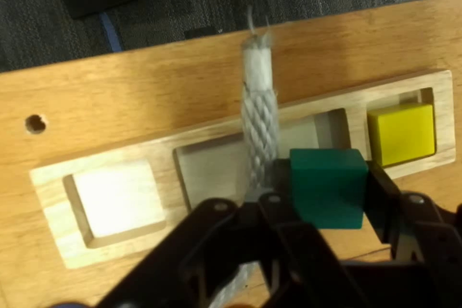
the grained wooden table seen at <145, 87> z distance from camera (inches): 6.7
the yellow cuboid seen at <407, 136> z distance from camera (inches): 7.4
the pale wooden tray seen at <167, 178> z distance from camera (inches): 6.8
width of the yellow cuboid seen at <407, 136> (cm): 3.6
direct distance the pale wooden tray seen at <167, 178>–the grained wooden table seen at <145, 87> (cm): 4.5
